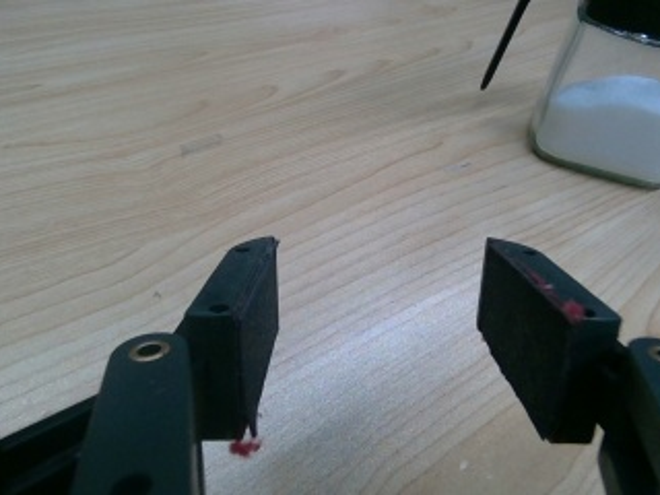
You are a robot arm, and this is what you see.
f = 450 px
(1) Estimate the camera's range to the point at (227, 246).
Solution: The depth is 6.8 in.
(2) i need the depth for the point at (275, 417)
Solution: Looks like 5.0 in.
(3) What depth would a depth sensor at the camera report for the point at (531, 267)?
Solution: The depth is 3.3 in.
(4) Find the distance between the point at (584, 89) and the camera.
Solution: The camera is 7.9 in from the point at (584, 89).
